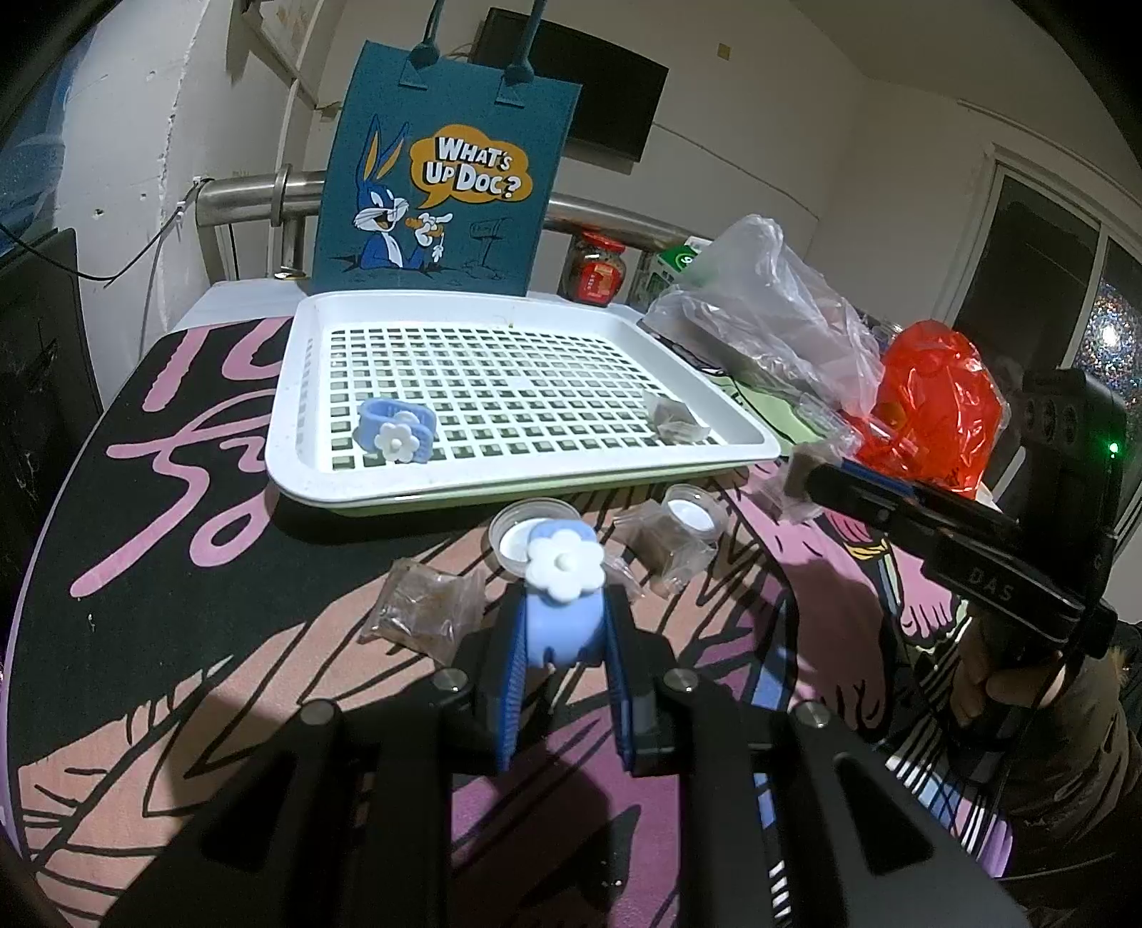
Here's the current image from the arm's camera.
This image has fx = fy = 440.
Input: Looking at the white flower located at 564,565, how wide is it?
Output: 1.9 cm
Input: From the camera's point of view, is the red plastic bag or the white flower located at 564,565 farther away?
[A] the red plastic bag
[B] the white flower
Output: [A] the red plastic bag
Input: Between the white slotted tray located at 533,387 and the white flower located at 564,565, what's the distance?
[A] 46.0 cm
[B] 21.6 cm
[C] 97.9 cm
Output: [B] 21.6 cm
